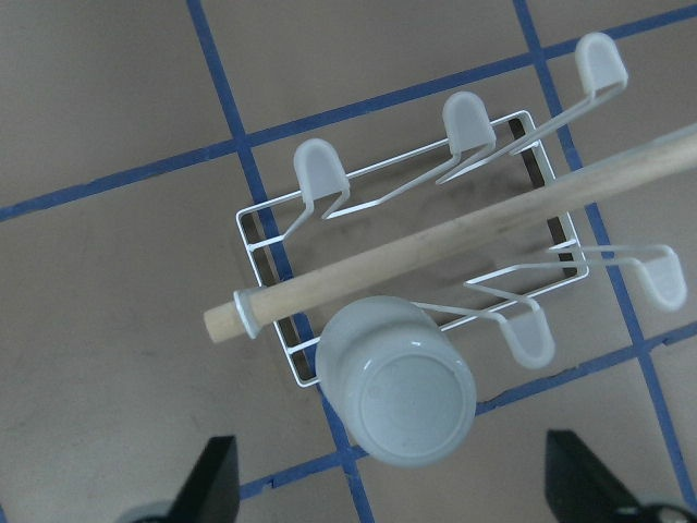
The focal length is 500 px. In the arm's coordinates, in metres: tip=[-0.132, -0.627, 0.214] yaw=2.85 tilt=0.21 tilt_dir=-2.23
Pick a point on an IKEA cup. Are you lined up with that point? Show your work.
IKEA cup: at (398, 380)
Spot straight below the gripper: (371, 416)
Gap right in the image ≈ 0.011 m
Gap up in the image ≈ 0.014 m
Image right, in the arm's axes = (cos(yaw), sin(yaw)) = (cos(2.85), sin(2.85)) = (-0.958, 0.287)
Image up, in the arm's axes = (-sin(yaw), cos(yaw)) = (-0.287, -0.958)
Move = gap right × image right + gap up × image up = 0.011 × (-0.958, 0.287) + 0.014 × (-0.287, -0.958) = (-0.015, -0.010) m
Target = tip + move = (-0.132, -0.627) + (-0.015, -0.010) = (-0.147, -0.637) m
Length of the move = √((-0.015)² + (-0.010)²) = 0.018 m
Lined up (within 0.02 m)? 0.018 < 0.02, so yes
